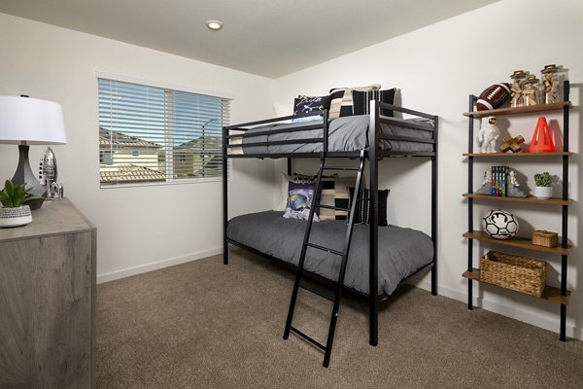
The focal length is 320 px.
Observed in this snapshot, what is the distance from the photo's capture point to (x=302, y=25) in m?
2.70

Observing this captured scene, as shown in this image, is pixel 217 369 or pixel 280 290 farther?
pixel 280 290

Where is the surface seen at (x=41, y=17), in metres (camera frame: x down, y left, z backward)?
(-1.43, 2.02, -2.56)

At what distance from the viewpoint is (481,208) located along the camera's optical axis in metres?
2.50

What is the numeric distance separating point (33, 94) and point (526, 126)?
12.6 ft

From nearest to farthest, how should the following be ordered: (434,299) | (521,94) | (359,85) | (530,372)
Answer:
(530,372)
(521,94)
(434,299)
(359,85)

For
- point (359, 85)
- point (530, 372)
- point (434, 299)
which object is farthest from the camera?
point (359, 85)

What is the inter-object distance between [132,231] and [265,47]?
2.32 metres

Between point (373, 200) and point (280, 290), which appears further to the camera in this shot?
point (280, 290)

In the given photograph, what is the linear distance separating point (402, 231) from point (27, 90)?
3349 mm

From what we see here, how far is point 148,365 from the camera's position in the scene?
5.98 feet

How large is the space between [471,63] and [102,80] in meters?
3.24

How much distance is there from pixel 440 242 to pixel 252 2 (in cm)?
245

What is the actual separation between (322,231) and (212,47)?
7.02ft

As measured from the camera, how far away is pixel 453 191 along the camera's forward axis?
8.66ft

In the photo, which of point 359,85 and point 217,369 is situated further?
point 359,85

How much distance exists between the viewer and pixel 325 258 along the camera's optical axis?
235 centimetres

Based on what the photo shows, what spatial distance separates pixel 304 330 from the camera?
86.5 inches

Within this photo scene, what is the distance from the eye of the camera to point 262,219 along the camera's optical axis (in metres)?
3.36

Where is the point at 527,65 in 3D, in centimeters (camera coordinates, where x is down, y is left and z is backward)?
(-90, -164, -221)

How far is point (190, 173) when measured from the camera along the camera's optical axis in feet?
12.1

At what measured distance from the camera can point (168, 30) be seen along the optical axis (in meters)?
2.79

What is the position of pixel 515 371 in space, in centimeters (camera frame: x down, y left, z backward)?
(99, -125, -176)
